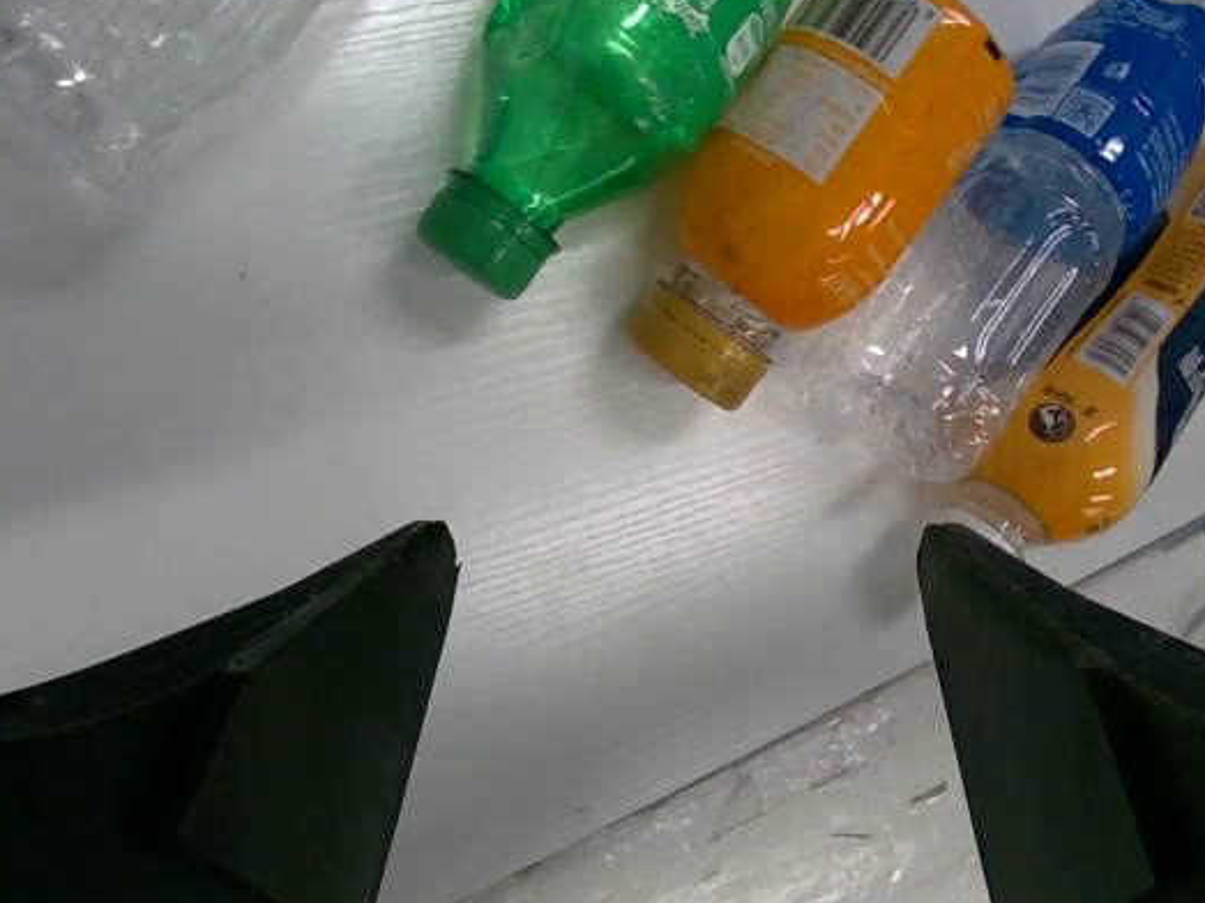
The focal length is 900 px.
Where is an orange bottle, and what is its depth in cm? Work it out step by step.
Position in the image: (878, 95)
Edges: (724, 121), (904, 251)
Size in pixels = √((904 - 724)² + (251 - 121)²) = 222 px
Actual size ≈ 5.7 cm
Depth = focal length · actual size / size in pixels = 900 · 5.7 / 222 = 23.1 cm
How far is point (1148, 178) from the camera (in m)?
0.27
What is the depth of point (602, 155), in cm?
21.7
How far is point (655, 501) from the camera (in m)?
0.28
